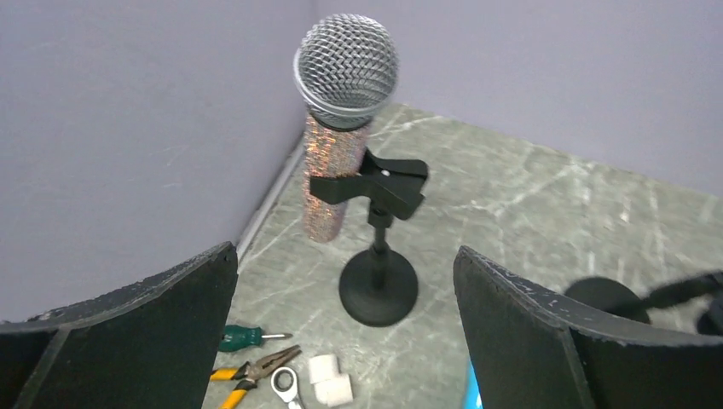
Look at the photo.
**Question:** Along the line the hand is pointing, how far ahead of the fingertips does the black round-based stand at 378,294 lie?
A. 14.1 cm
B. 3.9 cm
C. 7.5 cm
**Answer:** A

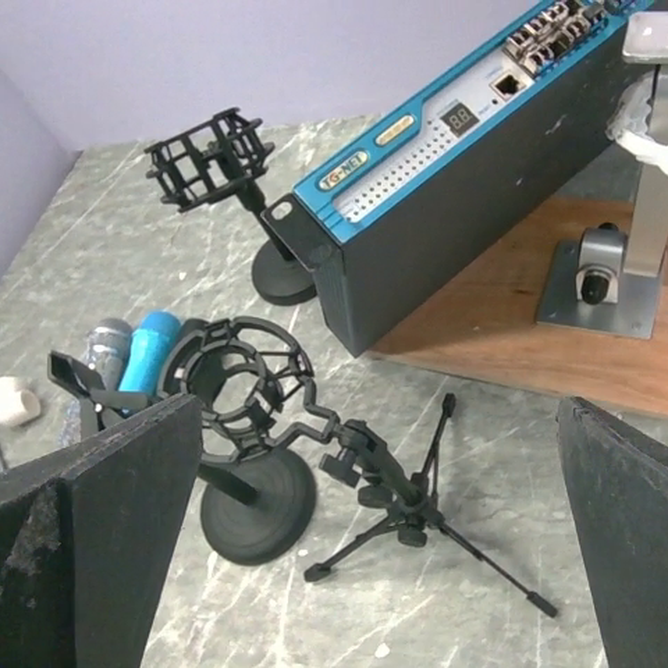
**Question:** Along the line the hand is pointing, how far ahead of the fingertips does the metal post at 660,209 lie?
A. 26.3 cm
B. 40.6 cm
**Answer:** A

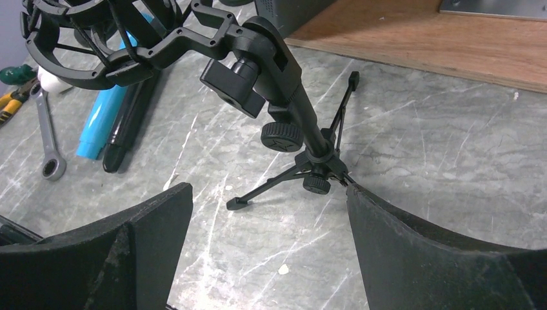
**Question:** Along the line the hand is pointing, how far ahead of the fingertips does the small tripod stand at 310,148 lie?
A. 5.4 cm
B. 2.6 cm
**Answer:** A

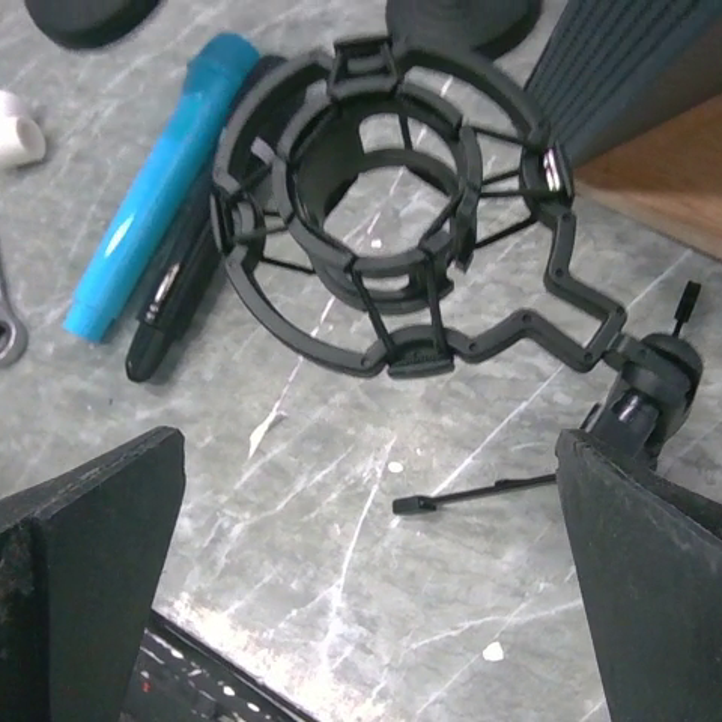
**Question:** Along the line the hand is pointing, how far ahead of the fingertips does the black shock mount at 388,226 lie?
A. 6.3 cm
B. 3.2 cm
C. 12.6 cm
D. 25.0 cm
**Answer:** D

